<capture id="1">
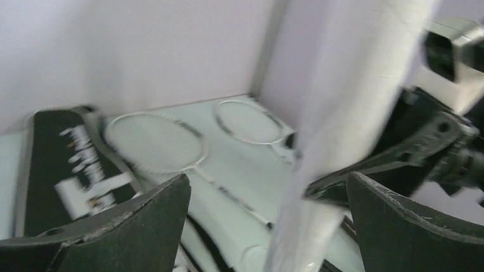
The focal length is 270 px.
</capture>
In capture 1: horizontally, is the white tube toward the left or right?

Right

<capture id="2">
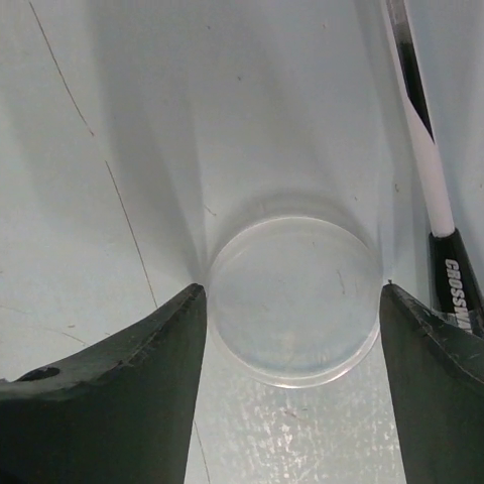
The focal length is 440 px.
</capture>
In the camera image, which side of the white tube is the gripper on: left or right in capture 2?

Left

